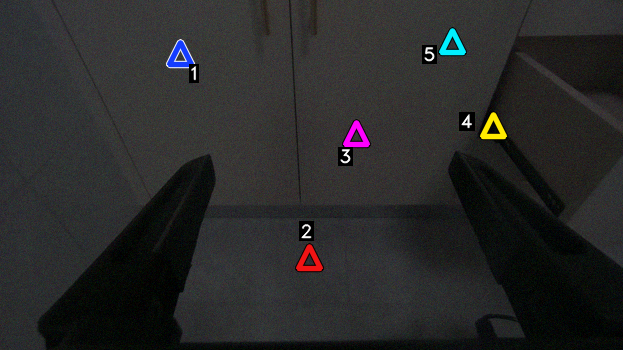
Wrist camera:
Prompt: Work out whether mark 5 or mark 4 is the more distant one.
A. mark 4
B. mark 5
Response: A.

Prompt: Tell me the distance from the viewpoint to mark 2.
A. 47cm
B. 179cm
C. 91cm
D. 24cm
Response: C.

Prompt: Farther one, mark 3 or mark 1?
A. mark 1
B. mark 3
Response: B.

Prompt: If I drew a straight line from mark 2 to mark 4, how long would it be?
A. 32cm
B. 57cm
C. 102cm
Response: B.

